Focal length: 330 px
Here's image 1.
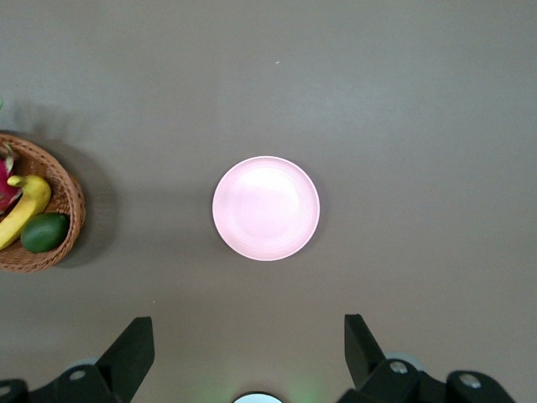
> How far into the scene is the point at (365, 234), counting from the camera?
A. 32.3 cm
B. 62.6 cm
B
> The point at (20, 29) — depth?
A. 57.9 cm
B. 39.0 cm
A
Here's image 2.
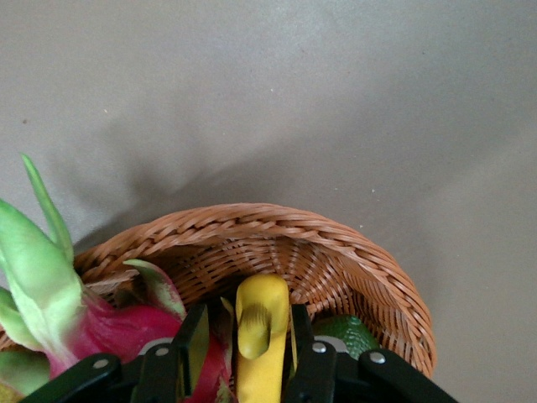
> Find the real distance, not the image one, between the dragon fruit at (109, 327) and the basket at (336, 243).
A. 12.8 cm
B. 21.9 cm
A
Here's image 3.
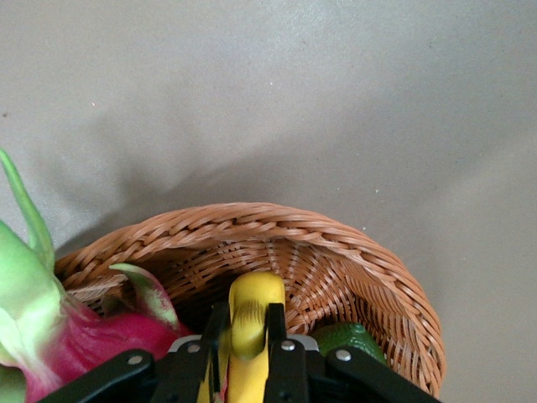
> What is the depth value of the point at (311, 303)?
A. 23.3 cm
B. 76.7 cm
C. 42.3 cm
A
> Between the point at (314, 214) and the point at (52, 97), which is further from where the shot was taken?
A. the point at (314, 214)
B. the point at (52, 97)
B
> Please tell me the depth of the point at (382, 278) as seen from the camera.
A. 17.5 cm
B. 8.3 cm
A
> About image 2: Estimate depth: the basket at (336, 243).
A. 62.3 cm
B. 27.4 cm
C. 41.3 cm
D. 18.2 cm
D
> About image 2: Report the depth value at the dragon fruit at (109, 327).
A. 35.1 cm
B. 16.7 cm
B
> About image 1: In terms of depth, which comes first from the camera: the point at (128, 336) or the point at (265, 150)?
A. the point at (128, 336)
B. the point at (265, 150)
A
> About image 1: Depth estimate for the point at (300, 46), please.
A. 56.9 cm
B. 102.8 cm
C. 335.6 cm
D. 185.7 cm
A
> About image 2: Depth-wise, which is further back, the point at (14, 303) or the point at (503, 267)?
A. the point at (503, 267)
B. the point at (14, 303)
A
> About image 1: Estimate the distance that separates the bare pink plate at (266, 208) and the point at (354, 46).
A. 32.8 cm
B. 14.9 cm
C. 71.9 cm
A
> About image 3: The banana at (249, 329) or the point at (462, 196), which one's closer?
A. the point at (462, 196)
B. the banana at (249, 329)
B
